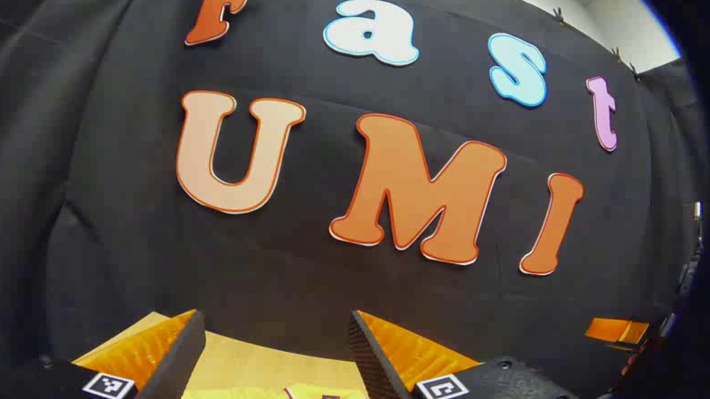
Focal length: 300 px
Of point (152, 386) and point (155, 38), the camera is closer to point (152, 386).
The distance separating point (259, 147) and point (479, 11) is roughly 817 millimeters.
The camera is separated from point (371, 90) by 649 millimeters.
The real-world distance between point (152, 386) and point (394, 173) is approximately 633 millimeters.
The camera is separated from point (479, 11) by 647 millimeters.
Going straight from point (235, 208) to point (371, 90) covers 461 millimeters.
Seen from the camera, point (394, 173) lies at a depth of 658 millimeters.
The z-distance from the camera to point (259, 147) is 643 millimeters.
